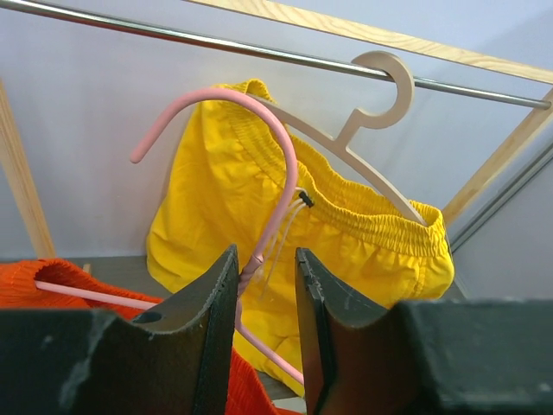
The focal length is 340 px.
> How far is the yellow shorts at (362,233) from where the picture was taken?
about 432 mm
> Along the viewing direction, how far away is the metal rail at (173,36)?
about 270 mm
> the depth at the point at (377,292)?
about 467 mm
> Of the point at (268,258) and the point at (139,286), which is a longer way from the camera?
the point at (139,286)
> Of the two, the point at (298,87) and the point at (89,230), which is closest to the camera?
the point at (298,87)
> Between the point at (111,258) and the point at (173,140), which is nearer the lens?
the point at (173,140)
